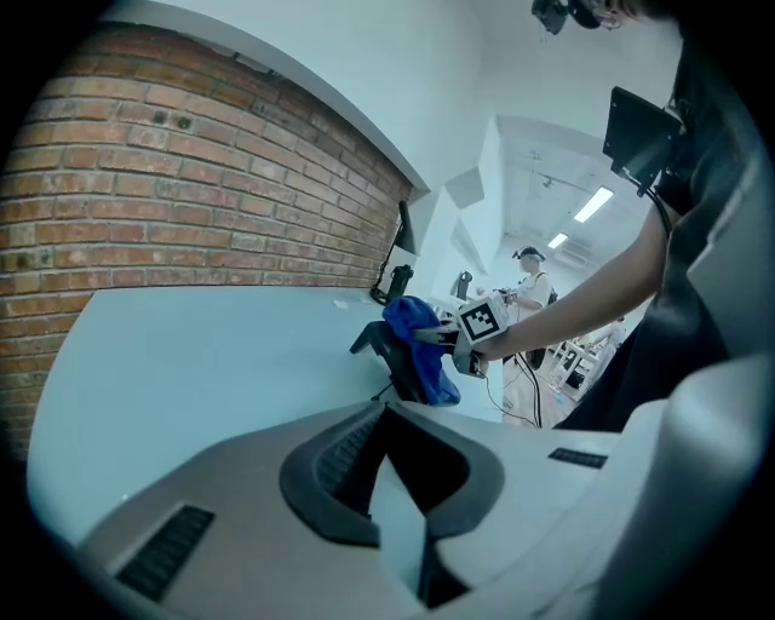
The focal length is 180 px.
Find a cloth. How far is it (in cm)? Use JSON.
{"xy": [407, 313], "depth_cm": 40.1}
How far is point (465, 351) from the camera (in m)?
0.321
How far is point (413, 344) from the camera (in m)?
0.391
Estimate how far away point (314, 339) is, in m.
0.420
